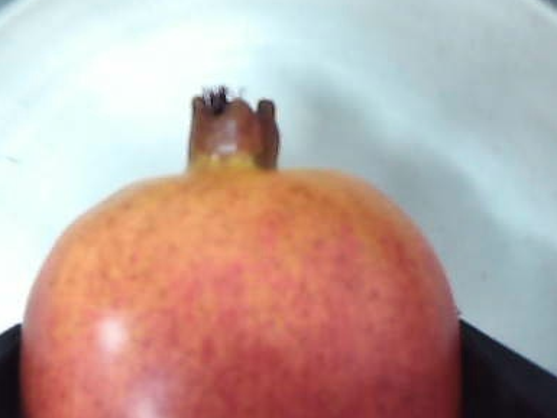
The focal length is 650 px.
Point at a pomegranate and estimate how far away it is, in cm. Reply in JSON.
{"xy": [240, 359], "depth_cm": 8.6}
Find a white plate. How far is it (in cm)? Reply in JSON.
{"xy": [417, 74], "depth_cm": 16.9}
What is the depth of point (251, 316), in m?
0.088
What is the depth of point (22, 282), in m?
0.174
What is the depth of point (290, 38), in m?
0.173
